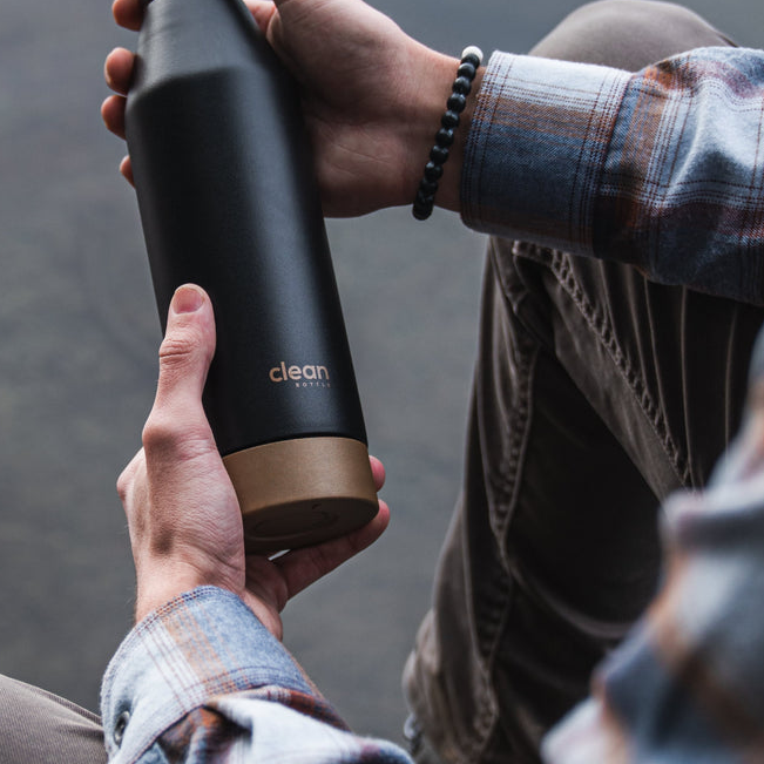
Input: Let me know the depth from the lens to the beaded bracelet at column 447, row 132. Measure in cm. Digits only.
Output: 80.0
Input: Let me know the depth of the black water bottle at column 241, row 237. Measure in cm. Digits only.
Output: 72.9
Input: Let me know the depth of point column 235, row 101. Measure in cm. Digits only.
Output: 74.7
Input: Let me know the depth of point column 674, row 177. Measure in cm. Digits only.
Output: 74.3
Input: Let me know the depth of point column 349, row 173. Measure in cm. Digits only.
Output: 83.3
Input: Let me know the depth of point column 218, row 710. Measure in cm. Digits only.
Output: 61.1
